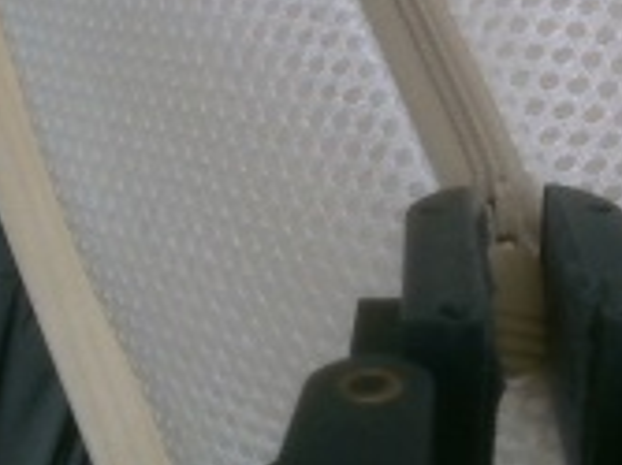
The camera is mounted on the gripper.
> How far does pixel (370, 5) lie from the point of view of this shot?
13.9 cm
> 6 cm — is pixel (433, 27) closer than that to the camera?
no
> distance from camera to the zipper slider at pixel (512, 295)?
9.8 cm
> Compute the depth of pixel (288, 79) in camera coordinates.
13.2 cm
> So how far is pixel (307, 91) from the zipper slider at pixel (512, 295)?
5.0 cm
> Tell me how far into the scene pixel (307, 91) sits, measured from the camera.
12.9 cm
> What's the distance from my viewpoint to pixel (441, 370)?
7.6 cm
